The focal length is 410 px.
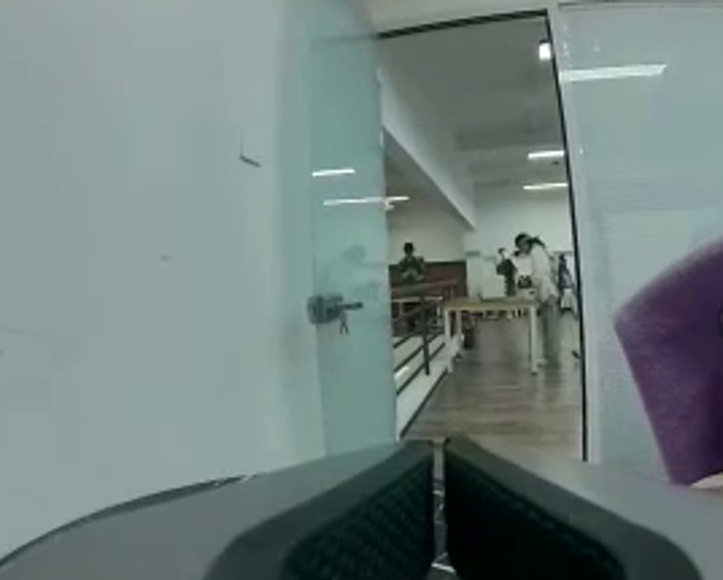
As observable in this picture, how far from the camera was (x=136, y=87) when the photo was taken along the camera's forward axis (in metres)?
0.715

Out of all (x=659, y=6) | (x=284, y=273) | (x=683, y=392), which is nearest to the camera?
(x=683, y=392)

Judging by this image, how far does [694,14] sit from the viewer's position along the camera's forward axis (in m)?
1.433

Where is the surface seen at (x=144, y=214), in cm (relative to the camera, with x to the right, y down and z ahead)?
(-42.5, -13.8, 75.6)

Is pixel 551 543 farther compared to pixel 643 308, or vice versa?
pixel 643 308

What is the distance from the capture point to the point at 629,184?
1.676 metres

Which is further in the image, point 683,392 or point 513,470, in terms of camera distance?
point 683,392

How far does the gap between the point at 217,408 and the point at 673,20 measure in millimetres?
2667

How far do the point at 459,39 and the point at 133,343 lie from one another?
2.271 meters

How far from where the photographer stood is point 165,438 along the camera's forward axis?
76.8cm

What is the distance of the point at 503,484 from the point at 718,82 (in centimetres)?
252.6

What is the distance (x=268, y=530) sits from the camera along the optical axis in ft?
0.231

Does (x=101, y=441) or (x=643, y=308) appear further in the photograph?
(x=101, y=441)

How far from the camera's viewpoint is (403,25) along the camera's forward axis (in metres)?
1.976

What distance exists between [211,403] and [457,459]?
912mm

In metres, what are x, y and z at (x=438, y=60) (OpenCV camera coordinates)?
(0.447, -1.437, 2.261)

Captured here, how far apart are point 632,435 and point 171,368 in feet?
6.765

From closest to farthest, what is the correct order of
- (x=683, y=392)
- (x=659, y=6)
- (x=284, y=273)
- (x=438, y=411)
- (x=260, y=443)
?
(x=683, y=392)
(x=260, y=443)
(x=284, y=273)
(x=659, y=6)
(x=438, y=411)

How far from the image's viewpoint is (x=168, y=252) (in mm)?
815

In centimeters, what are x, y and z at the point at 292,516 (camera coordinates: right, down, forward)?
(-1.4, 4.3, 7.4)

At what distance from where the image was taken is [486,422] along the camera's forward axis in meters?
2.981

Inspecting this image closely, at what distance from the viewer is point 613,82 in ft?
5.401

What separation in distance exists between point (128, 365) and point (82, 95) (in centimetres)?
47.5
